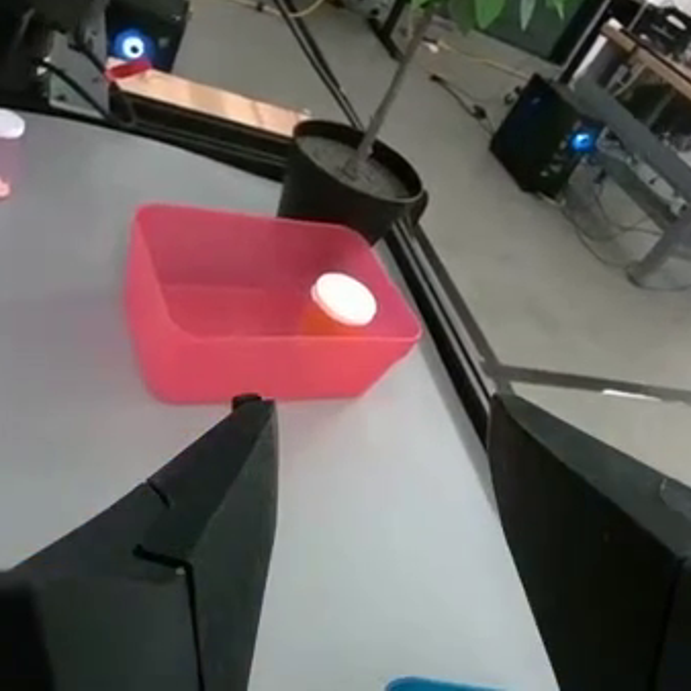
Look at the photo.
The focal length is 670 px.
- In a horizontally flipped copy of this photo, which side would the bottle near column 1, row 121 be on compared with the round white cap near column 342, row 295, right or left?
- right
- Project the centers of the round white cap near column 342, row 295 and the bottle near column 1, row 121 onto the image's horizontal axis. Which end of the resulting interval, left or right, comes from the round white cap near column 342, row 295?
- right
